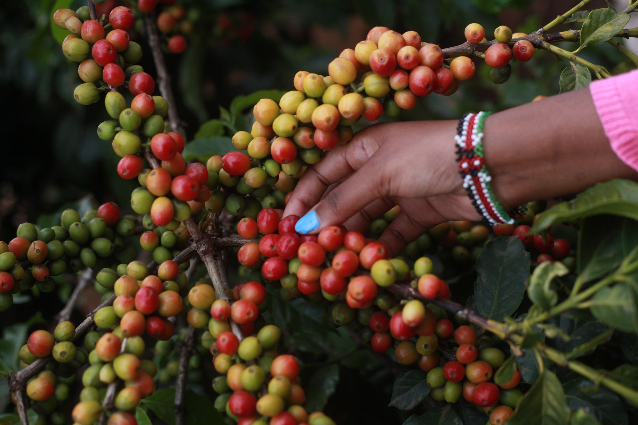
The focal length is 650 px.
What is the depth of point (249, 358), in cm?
34.0
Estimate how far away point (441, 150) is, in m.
0.371
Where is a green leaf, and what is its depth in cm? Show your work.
Location: (501, 277)
Edges: (492, 318), (510, 236)
Size in pixels = √((510 − 492)² + (318 − 236)²) = 84 px
True size ≈ 5.1 cm
Distance = focal length × true size / size in pixels = 650 × 5.1 / 84 = 39.5 cm
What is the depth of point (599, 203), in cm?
31.0
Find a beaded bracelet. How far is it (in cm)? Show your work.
Location: (478, 171)
Edges: (463, 116), (495, 224)
Size in pixels = √((495 − 463)² + (224 − 116)²) = 113 px
True size ≈ 6.4 cm
Distance = focal length × true size / size in pixels = 650 × 6.4 / 113 = 36.8 cm
